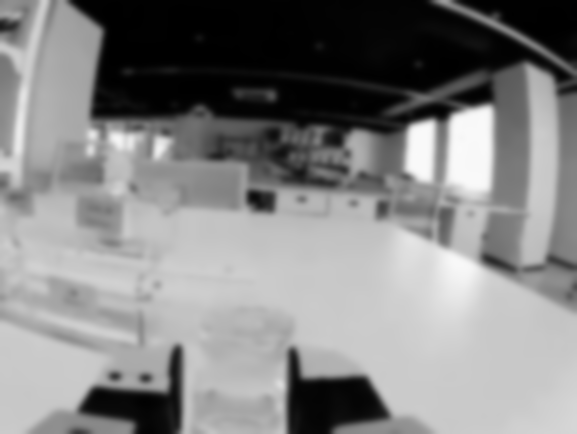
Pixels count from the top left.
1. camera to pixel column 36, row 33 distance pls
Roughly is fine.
28 in, roughly.
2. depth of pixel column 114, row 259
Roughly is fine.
Looks like 9 in.
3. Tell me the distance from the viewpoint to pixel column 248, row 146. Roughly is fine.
Maybe 202 in.
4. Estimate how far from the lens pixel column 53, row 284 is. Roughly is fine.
Depth: 8 in.
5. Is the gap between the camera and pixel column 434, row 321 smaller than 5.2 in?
nope
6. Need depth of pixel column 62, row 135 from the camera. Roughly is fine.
Roughly 99 in.
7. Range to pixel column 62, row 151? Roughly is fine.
Around 59 in.
